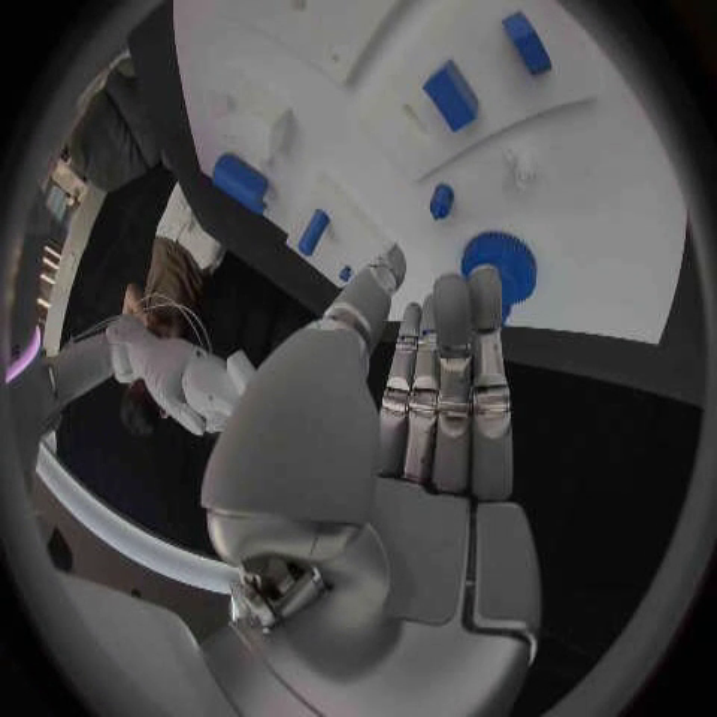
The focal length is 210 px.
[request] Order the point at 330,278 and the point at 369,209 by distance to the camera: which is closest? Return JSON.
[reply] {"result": "point at 369,209"}
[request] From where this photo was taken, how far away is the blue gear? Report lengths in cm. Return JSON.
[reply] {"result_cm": 10.6}
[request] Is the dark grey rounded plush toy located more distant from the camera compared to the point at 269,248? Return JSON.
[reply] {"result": null}
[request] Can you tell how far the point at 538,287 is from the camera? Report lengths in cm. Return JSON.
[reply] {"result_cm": 12.2}
